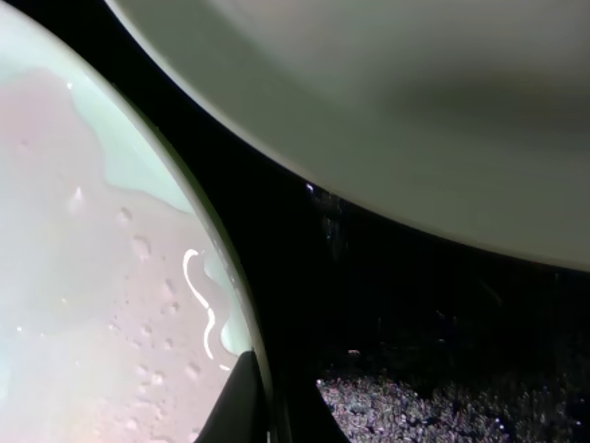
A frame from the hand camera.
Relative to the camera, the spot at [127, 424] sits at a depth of 4in.
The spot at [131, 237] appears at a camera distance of 4in.
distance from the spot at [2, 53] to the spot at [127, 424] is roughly 4in
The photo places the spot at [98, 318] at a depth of 4in.
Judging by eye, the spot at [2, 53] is 4in from the camera.
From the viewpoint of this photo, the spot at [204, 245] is 4in away.
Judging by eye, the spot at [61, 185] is 4in from the camera.
